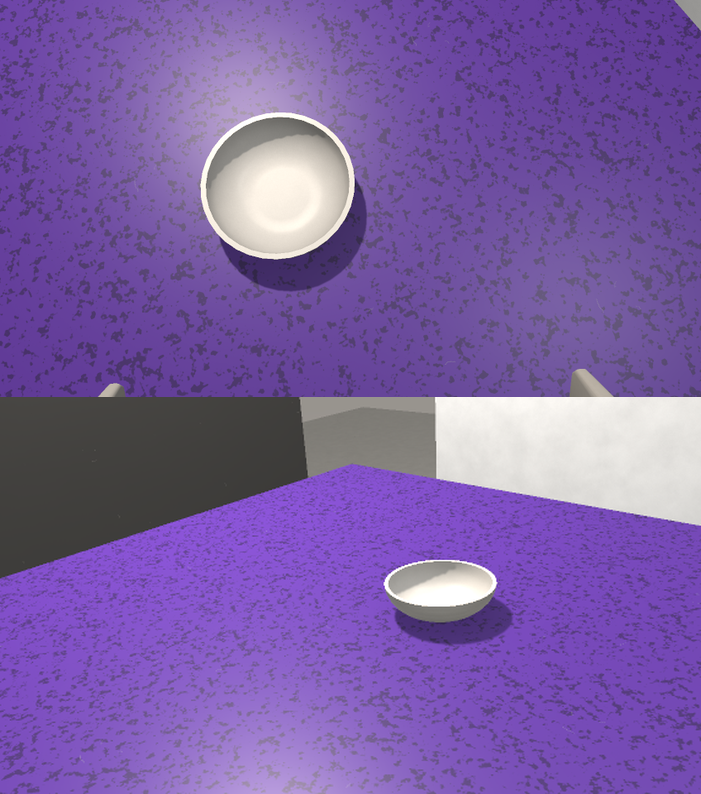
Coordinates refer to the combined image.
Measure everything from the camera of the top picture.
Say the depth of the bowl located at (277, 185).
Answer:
12.9 inches
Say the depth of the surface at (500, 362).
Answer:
11.9 inches
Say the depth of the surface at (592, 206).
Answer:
12.9 inches
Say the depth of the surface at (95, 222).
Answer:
12.9 inches
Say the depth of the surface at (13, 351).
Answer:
12.0 inches
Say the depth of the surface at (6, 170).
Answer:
13.2 inches
